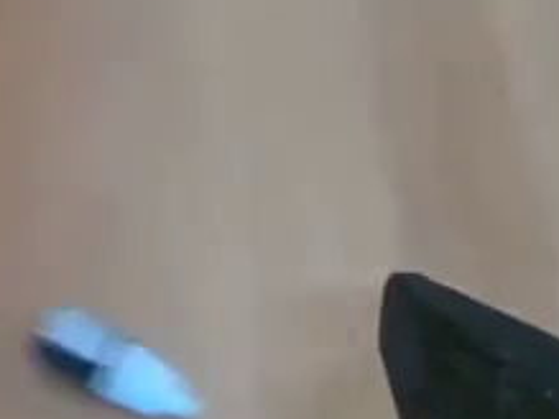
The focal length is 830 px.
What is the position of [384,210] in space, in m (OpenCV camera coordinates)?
(0.032, 0.000, 0.280)

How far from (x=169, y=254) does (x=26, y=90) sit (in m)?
0.081

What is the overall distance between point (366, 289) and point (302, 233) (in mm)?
26

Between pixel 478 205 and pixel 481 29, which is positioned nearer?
pixel 478 205

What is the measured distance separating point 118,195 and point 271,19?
3.65 inches

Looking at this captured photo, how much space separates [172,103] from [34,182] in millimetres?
56

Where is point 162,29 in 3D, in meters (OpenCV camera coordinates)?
(-0.044, -0.067, 0.304)

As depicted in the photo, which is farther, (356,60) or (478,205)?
(356,60)

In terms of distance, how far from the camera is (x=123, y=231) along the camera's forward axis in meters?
0.264

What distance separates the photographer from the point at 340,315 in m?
0.261

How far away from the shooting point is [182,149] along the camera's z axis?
0.281 m

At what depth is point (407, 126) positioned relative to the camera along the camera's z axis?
297mm

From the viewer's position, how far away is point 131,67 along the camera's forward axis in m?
0.294

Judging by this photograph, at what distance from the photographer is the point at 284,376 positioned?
25.0cm

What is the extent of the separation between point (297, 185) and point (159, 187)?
45 mm

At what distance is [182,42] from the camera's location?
0.302 m

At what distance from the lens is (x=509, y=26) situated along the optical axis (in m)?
0.323

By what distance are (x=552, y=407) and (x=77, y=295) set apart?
0.626 feet

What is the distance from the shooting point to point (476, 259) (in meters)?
0.276

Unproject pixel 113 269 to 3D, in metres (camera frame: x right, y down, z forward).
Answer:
(-0.052, 0.019, 0.257)
